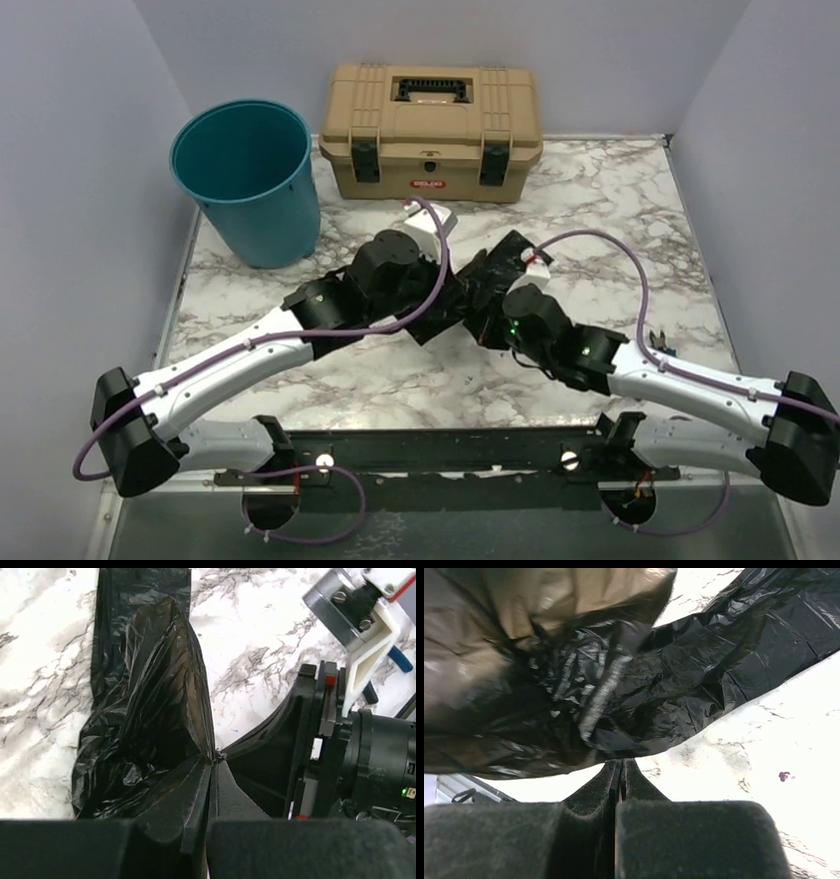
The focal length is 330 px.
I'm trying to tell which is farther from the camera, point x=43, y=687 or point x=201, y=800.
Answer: Point x=43, y=687
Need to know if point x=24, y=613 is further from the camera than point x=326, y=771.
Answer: Yep
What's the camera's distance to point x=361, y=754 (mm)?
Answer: Approx. 182 millimetres
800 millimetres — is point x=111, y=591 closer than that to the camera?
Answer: Yep
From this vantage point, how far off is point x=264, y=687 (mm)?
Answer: Approx. 450 millimetres
